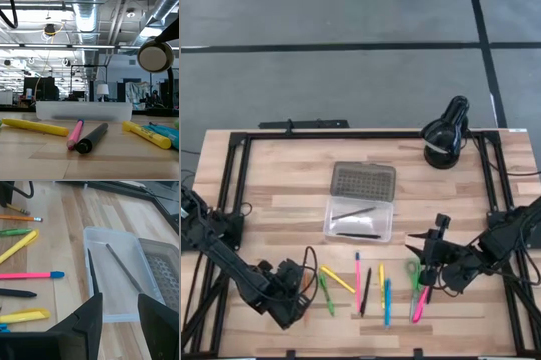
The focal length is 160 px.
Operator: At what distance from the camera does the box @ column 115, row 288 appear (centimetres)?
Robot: The camera is 31.8 cm from the box @ column 115, row 288.
